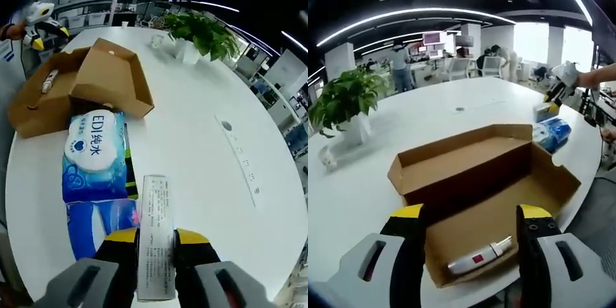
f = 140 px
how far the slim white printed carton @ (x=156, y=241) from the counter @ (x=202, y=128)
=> 0.307 m
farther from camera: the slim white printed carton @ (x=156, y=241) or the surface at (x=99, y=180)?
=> the surface at (x=99, y=180)
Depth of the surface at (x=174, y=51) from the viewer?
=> 0.556 m
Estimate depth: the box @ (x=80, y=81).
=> 0.201 m
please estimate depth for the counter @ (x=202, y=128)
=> 0.332 m
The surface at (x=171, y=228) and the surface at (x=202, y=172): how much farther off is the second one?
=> 0.176 m
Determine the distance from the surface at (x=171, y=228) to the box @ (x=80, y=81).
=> 0.271 m
